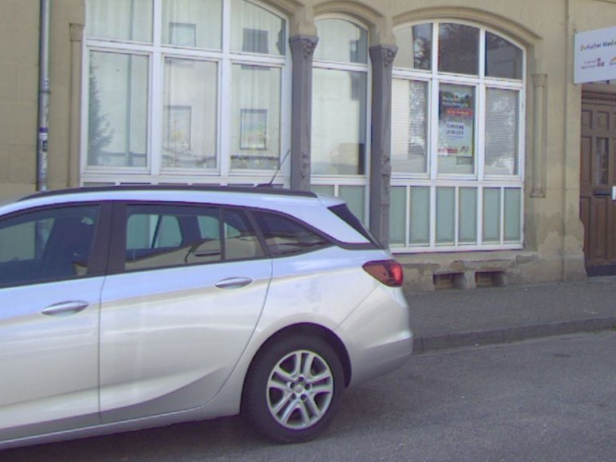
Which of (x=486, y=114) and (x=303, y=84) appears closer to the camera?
(x=303, y=84)

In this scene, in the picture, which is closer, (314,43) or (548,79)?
(314,43)

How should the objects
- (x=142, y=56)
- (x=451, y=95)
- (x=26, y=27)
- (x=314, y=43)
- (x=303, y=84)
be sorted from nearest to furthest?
1. (x=26, y=27)
2. (x=142, y=56)
3. (x=303, y=84)
4. (x=314, y=43)
5. (x=451, y=95)

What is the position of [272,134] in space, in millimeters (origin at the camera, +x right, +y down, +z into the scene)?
(-450, -1157, 9741)

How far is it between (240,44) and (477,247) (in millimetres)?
4110

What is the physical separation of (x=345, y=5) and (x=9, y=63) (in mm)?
4079

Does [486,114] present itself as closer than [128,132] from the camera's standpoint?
No

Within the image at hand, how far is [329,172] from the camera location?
9.78m

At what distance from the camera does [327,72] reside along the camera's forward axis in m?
10.1

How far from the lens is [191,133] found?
9.22m

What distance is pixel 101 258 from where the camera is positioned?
4.21 meters

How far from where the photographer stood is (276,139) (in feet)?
30.8

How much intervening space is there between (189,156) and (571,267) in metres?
5.76

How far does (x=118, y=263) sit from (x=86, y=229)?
250mm

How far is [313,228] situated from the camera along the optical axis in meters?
4.92

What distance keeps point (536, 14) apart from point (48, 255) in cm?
799

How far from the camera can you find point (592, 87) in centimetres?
1166

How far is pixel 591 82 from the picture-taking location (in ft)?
38.7

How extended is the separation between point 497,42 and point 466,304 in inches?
208

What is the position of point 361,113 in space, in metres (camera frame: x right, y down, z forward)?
(0.68, -1.44, 9.87)

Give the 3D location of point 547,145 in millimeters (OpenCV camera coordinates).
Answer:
(3453, -1188, 11149)

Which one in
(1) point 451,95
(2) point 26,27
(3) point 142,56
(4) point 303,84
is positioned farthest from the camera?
(1) point 451,95

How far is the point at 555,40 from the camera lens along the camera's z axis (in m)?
11.1
